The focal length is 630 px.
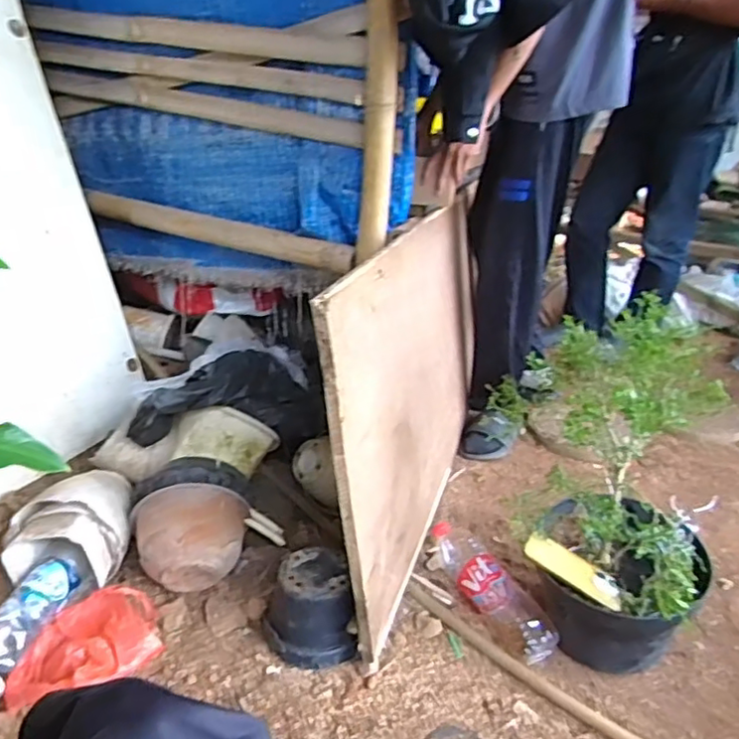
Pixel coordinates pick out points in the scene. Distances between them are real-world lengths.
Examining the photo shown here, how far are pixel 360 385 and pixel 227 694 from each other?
0.536 metres

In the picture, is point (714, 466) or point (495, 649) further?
point (714, 466)

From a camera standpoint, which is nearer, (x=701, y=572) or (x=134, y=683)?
(x=134, y=683)

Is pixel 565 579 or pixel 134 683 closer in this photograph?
pixel 134 683

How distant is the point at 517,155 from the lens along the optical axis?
143.6cm

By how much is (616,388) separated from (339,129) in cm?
81.1

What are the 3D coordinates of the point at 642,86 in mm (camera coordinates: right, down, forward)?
(864, -896, 1995)

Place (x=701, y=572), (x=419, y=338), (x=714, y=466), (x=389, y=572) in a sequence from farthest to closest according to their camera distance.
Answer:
(x=714, y=466) → (x=419, y=338) → (x=389, y=572) → (x=701, y=572)

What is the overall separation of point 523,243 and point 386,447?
69.2 centimetres

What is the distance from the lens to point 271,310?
5.573 ft

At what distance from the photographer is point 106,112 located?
5.528ft

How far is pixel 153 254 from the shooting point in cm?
171.7

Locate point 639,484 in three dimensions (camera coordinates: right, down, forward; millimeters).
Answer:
(655, 278, 1528)

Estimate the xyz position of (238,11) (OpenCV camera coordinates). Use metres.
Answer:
(-0.280, -0.767, 1.349)

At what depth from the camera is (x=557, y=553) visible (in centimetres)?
105.0

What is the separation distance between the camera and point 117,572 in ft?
3.929

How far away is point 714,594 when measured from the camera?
1.199 m

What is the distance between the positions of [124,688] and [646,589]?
0.775 metres

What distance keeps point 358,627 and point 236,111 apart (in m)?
1.148

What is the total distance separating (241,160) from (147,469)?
75.4 centimetres

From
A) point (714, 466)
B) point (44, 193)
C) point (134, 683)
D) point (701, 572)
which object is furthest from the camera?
point (714, 466)

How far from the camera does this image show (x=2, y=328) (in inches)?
55.95

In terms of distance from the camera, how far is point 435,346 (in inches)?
57.36
